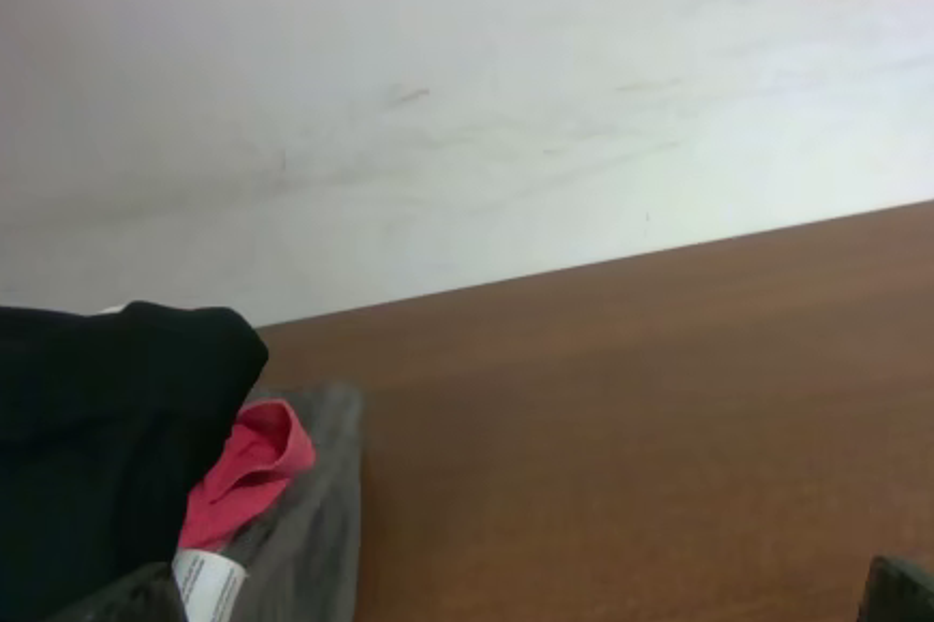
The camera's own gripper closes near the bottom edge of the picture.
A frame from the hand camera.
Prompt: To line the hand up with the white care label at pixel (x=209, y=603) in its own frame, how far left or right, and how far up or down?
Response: The gripper should go 10.9 centimetres to the left and 11.0 centimetres down.

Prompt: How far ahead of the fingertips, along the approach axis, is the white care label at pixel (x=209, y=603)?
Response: 10.4 centimetres or so.

